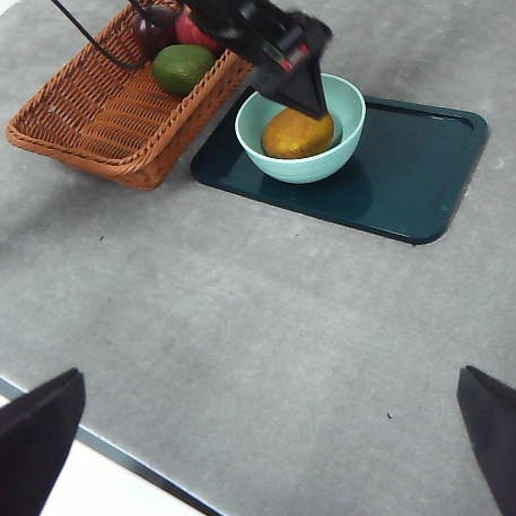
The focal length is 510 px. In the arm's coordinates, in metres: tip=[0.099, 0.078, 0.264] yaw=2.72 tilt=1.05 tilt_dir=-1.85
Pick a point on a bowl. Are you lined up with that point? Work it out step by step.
Bowl: at (335, 160)
Spot straight below the gripper: below the image
Error right in the image ≈ 0.011 m
Error up in the image ≈ 0.294 m
Image right, in the arm's axes = (cos(yaw), sin(yaw)) = (cos(2.72), sin(2.72)) = (-0.912, 0.409)
Image up, in the arm's axes = (-sin(yaw), cos(yaw)) = (-0.409, -0.912)
Move = error right * image right + error up * image up = 0.011 * (-0.912, 0.409) + 0.294 * (-0.409, -0.912) = (-0.130, -0.264) m
New position = tip + move = (0.099, 0.078) + (-0.130, -0.264) = (-0.031, -0.186) m
Distance to move = sqrt((-0.130)^2 + (-0.264)^2) = 0.294 m
Lined up (within 0.02 m)? 0.294 >= 0.02, so no
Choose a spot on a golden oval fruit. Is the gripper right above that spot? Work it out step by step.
Golden oval fruit: at (298, 132)
Spot straight below the gripper: below the image
Error right in the image ≈ -0.019 m
Error up in the image ≈ 0.323 m
Image right, in the arm's axes = (cos(yaw), sin(yaw)) = (cos(2.72), sin(2.72)) = (-0.912, 0.409)
Image up, in the arm's axes = (-sin(yaw), cos(yaw)) = (-0.409, -0.912)
Move = error right * image right + error up * image up = -0.019 * (-0.912, 0.409) + 0.323 * (-0.409, -0.912) = (-0.115, -0.302) m
New position = tip + move = (0.099, 0.078) + (-0.115, -0.302) = (-0.016, -0.224) m
Distance to move = sqrt((-0.115)^2 + (-0.302)^2) = 0.323 m
Lined up (within 0.02 m)? 0.323 >= 0.02, so no
